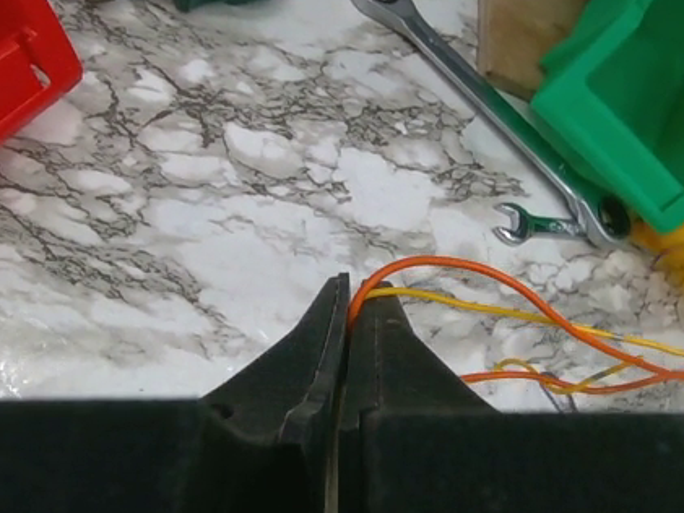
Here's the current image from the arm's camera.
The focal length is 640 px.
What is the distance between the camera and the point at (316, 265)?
11.9 inches
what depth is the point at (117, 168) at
10.7 inches
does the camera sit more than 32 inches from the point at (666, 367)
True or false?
false
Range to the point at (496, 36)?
15.1 inches
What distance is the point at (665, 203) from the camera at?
14.3 inches
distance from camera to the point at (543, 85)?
13.9 inches
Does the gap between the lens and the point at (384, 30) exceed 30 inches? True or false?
false
